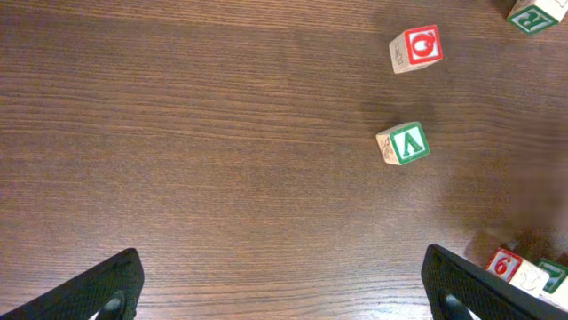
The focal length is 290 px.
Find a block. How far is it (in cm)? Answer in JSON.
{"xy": [414, 48], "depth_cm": 24.3}
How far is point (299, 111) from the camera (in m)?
0.271
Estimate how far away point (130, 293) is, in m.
0.088
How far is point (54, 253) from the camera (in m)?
0.263
